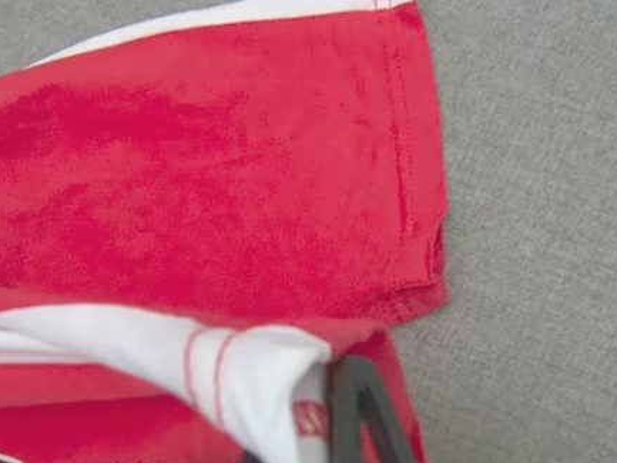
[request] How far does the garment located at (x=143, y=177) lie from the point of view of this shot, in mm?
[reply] 264
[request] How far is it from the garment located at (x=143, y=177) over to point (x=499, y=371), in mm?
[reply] 144
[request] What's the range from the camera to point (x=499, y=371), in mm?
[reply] 219
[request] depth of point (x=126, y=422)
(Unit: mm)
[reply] 131
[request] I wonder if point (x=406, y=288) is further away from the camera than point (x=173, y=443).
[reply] yes
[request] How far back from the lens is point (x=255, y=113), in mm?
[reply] 266
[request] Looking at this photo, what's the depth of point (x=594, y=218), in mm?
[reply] 235
